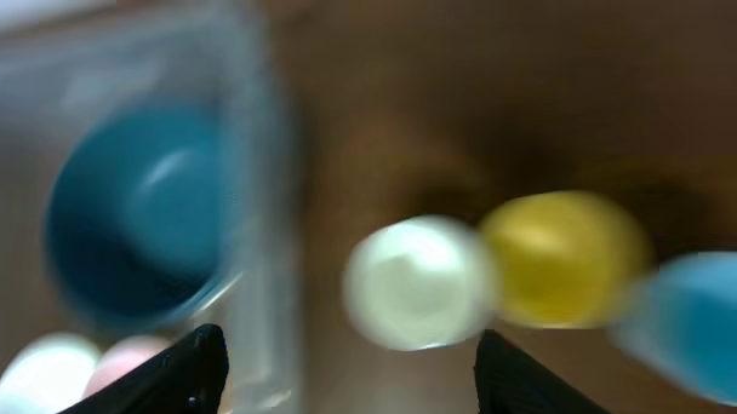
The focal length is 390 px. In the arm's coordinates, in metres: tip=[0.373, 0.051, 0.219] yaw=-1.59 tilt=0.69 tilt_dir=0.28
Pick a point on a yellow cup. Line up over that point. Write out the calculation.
Yellow cup: pixel (564, 257)
Going straight down, the gripper lands at: (406, 329)
Gap right in the image ≈ 0.093 m
Gap up in the image ≈ 0.042 m
Image right, in the arm's axes = (cos(yaw), sin(yaw)) = (cos(-1.59), sin(-1.59)) = (-0.019, -1.000)
Image up, in the arm's axes = (-sin(yaw), cos(yaw)) = (1.000, -0.019)
Move = gap right * image right + gap up * image up = 0.093 * (-0.019, -1.000) + 0.042 * (1.000, -0.019) = (0.040, -0.094) m
New position = tip + move = (0.373, 0.051) + (0.040, -0.094) = (0.413, -0.043) m
Distance to move = sqrt(0.040^2 + (-0.094)^2) = 0.102 m
Lined up before moving (within 0.02 m)? 0.102 >= 0.02, so no
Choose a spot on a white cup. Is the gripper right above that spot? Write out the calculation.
White cup: pixel (416, 281)
Going straight down, the gripper lands at: (406, 329)
Gap right in the image ≈ 0.006 m
Gap up in the image ≈ 0.028 m
Image right, in the arm's axes = (cos(yaw), sin(yaw)) = (cos(-1.59), sin(-1.59)) = (-0.019, -1.000)
Image up, in the arm's axes = (-sin(yaw), cos(yaw)) = (1.000, -0.019)
Move = gap right * image right + gap up * image up = 0.006 * (-0.019, -1.000) + 0.028 * (1.000, -0.019) = (0.028, -0.007) m
New position = tip + move = (0.373, 0.051) + (0.028, -0.007) = (0.401, 0.044) m
Distance to move = sqrt(0.028^2 + (-0.007)^2) = 0.029 m
Lined up (within 0.02 m)? 0.029 >= 0.02, so no
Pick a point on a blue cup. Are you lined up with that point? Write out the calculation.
Blue cup: pixel (689, 327)
Going straight down, the gripper lands at: (406, 329)
Gap right in the image ≈ 0.149 m
Gap up in the image ≈ 0.002 m
Image right, in the arm's axes = (cos(yaw), sin(yaw)) = (cos(-1.59), sin(-1.59)) = (-0.019, -1.000)
Image up, in the arm's axes = (-sin(yaw), cos(yaw)) = (1.000, -0.019)
Move = gap right * image right + gap up * image up = 0.149 * (-0.019, -1.000) + 0.002 * (1.000, -0.019) = (-0.001, -0.149) m
New position = tip + move = (0.373, 0.051) + (-0.001, -0.149) = (0.372, -0.098) m
Distance to move = sqrt((-0.001)^2 + (-0.149)^2) = 0.149 m
Lined up (within 0.02 m)? 0.149 >= 0.02, so no
